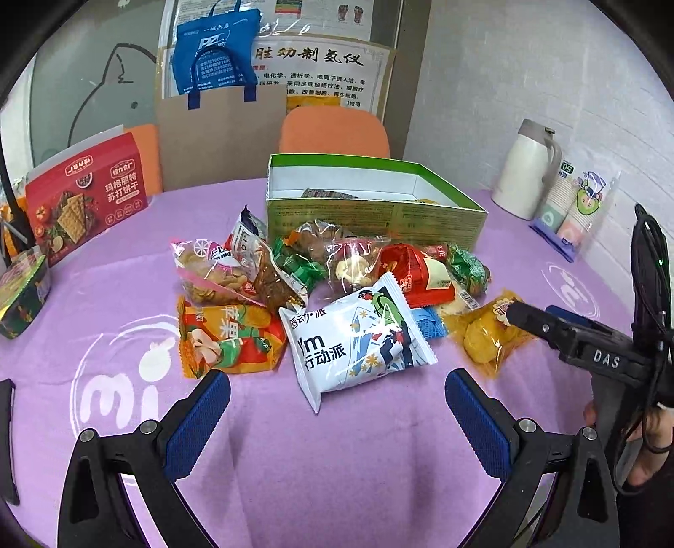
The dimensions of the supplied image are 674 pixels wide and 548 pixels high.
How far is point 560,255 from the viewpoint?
0.410 m

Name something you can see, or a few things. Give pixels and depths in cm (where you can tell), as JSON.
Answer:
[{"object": "red cracker box", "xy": [84, 198]}, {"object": "blue bag", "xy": [215, 55]}, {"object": "orange packet", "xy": [223, 337], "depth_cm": 16.7}, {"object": "noodle bowl", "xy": [21, 291]}, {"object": "white packet", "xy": [358, 337], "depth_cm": 16.1}, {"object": "open green box", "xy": [371, 219], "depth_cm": 26.8}]

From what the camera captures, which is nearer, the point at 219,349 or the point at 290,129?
the point at 219,349

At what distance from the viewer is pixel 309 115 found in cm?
62.8

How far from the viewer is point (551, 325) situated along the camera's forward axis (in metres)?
0.122

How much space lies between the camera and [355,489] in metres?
0.124

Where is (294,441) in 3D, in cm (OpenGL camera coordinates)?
(-2.8, -9.1, -14.3)

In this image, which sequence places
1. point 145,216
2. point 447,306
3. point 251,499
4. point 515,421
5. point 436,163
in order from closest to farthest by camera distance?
1. point 515,421
2. point 251,499
3. point 447,306
4. point 145,216
5. point 436,163

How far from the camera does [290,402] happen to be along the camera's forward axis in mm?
163

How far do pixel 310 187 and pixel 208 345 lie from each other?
0.357 m

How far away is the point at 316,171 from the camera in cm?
40.9

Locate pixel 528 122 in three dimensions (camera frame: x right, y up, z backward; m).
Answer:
(0.453, 0.415, -0.385)

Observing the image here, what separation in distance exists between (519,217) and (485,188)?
0.766ft

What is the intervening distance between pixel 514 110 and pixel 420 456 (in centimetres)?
87.1

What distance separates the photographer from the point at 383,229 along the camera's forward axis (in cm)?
28.0

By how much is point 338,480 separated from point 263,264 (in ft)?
0.539

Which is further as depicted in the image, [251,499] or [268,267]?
[268,267]

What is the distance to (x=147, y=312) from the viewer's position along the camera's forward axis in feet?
0.648
